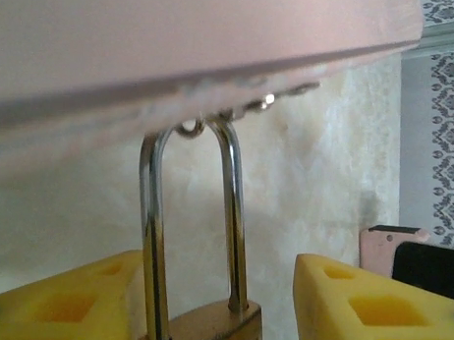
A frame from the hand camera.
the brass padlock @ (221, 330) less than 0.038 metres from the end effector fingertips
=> Yes.
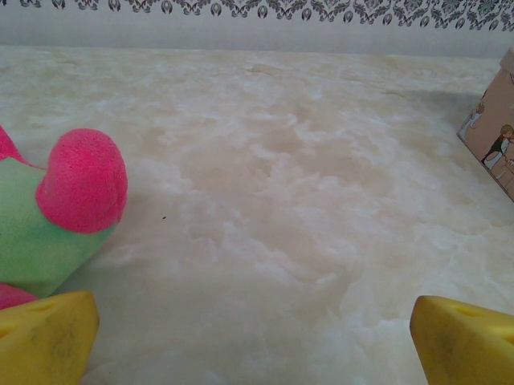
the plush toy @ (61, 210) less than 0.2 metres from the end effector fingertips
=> Yes.
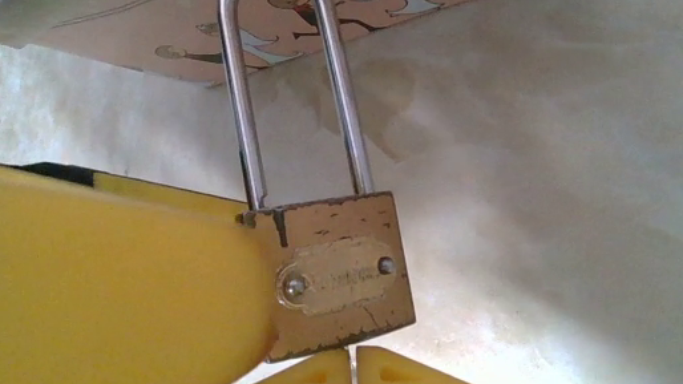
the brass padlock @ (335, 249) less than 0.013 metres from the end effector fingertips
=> No.
